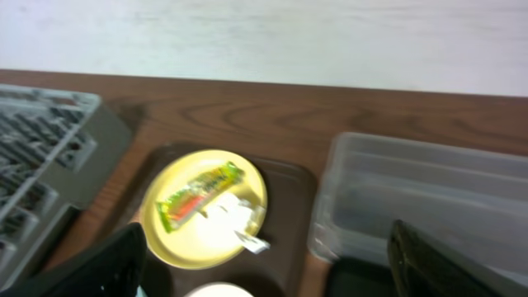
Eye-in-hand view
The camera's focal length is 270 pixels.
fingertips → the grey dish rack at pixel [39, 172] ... 41.1 centimetres
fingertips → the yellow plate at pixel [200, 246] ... 30.9 centimetres
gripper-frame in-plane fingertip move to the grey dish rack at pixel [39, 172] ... 31.0 centimetres to the left, then 11.2 centimetres down
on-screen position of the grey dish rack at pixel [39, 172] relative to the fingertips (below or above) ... above
